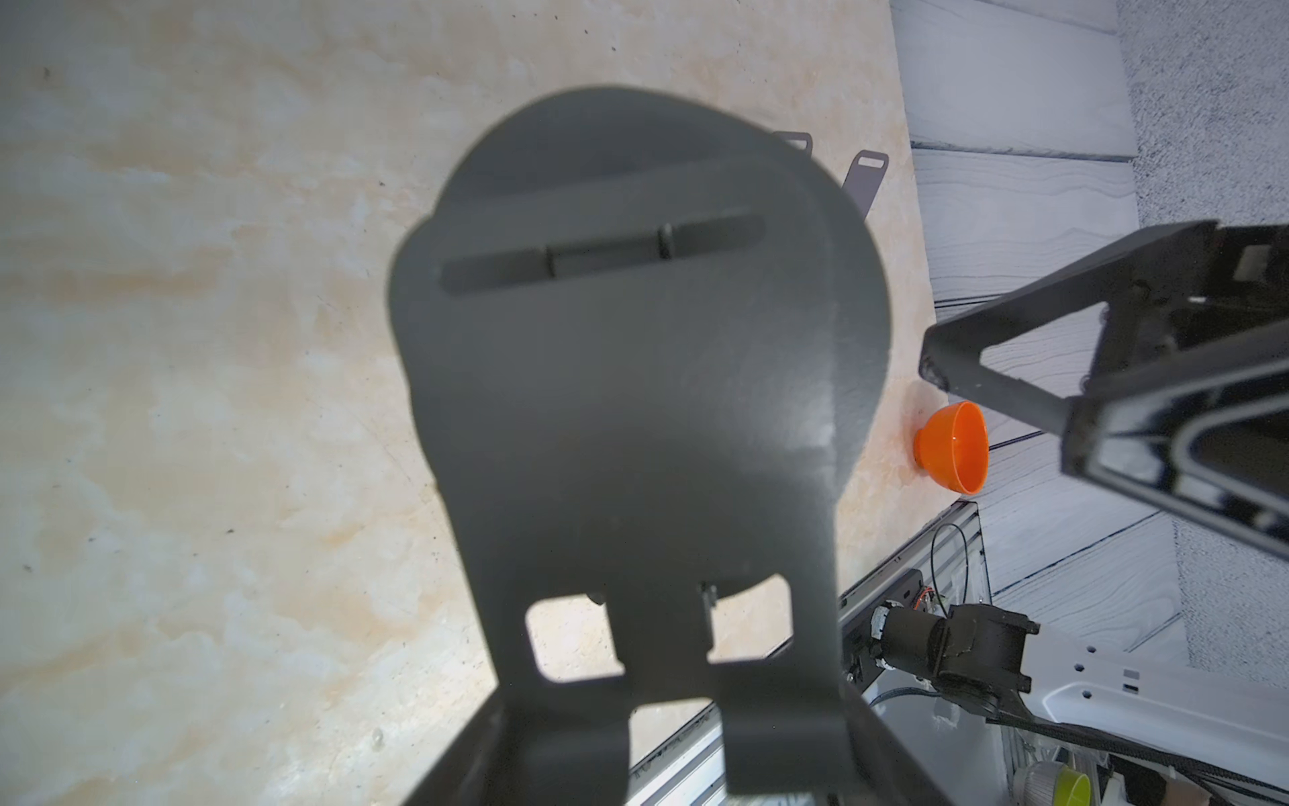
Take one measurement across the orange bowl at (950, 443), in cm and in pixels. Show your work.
Physical size: about 9.9 cm
Edge pixels: (914, 448), (988, 448)
Size in pixels = 988 - 914 = 74 px
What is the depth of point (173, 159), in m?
0.201
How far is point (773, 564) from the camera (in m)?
0.068
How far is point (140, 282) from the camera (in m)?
0.194
